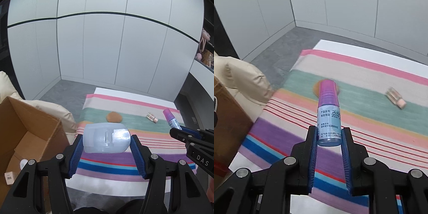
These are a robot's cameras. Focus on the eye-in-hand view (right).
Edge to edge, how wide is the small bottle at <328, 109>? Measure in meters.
Roughly 0.018 meters

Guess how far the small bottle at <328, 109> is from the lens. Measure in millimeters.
Roughly 119 millimeters

